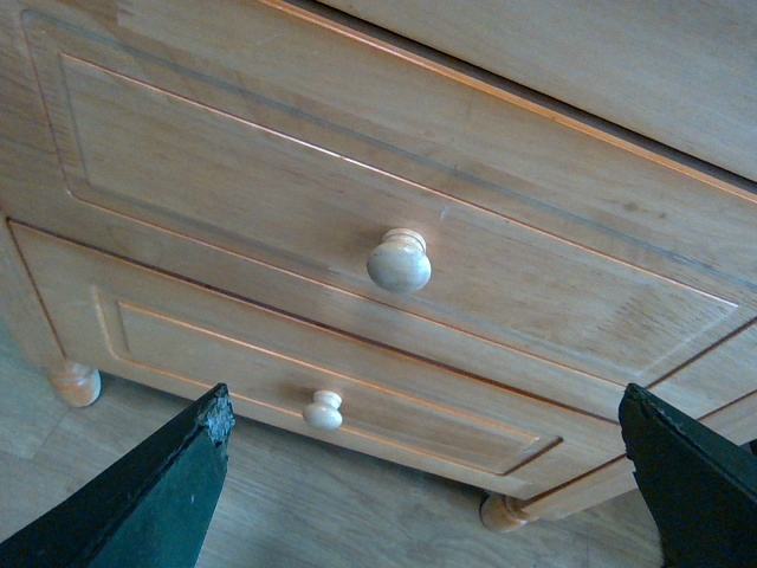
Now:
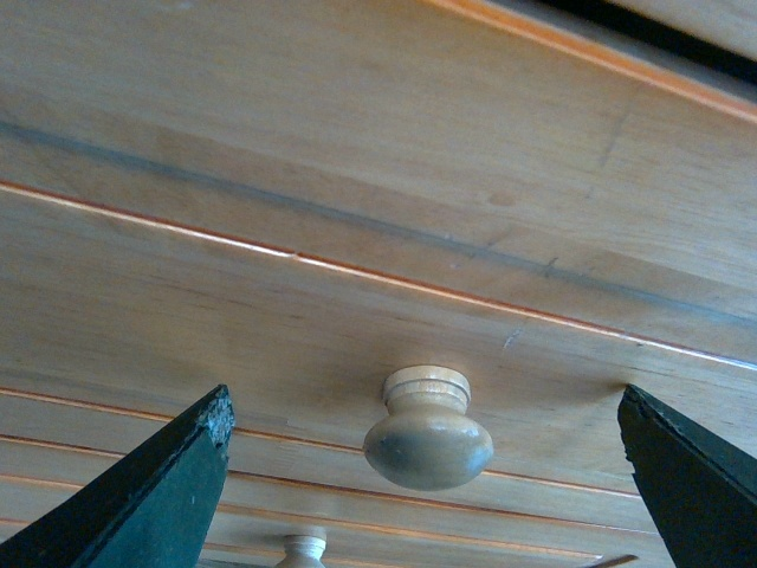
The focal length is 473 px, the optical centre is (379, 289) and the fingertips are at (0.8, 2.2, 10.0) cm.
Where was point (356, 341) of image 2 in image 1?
[368, 209]
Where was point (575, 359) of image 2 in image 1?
[477, 229]
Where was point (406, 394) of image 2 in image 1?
[390, 240]
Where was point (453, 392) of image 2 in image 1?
[415, 242]
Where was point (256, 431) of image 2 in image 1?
[309, 276]
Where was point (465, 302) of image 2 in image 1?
[419, 188]
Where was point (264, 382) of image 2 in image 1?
[320, 236]
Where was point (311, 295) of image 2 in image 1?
[348, 179]
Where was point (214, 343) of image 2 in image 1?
[299, 205]
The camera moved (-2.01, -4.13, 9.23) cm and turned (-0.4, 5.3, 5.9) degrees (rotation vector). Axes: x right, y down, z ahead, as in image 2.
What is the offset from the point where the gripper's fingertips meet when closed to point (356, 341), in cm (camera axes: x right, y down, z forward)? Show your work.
In image 1: (368, 209)
Lens distortion: small
Corrected for the turn = (368, 209) rotated by (0.4, -5.3, -5.9) degrees = (316, 209)
Parallax in y = 209 − 341 = -132 px
Pixels from centre = 209 − 289 = -80 px
Depth = (focal length × move down − pixels from centre × move ahead) / parallax = (473 × (-4.13) − (-80) × 9.23) / (-132) = (-1953.49 − (-738.4)) / (-132) = -1215.09 / (-132) = 9.2 cm
Right of the camera = (x − centre x) × depth / focal length = (356 − 379) × 9.2 / 473 = -0.4 cm
Down from the camera = (y − centre y) × depth / focal length = (341 − 289) × 9.2 / 473 = 1.0 cm
From the fingertips = (right, down, depth) − fingertips = (-0.4, 1.0, 9.2) − (0.8, 2.2, 10.0) = (-1.2, -1.2, -0.8) cm
Would closing now pinch that exact spot? maybe
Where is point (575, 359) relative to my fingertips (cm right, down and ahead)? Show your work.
In image 1: (477, 229)
Lens distortion: small
Corrected for the turn = (477, 229) rotated by (0.4, -5.3, -5.9) degrees = (426, 219)
Parallax in x = 426 − 575 = -149 px
Pixels from centre = 426 − 379 = 47 px
Depth = (focal length × move right − pixels from centre × move ahead) / parallax = (473 × (-2.01) − 47 × 9.23) / (-149) = (-950.73 − 433.81) / (-149) = -1384.54 / (-149) = 9.3 cm
Right of the camera = (x − centre x) × depth / focal length = (575 − 379) × 9.3 / 473 = 3.9 cm
Down from the camera = (y − centre y) × depth / focal length = (359 − 289) × 9.3 / 473 = 1.4 cm
From the fingertips = (right, down, depth) − fingertips = (3.9, 1.4, 9.3) − (0.8, 2.2, 10.0) = (3.1, -0.8, -0.7) cm
Would closing now pinch that exact spot? maybe
